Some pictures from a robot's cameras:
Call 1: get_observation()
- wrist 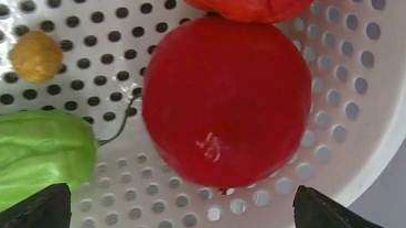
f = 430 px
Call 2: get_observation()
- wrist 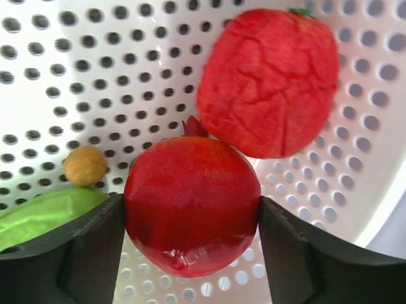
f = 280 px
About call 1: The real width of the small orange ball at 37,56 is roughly 2.3 cm.
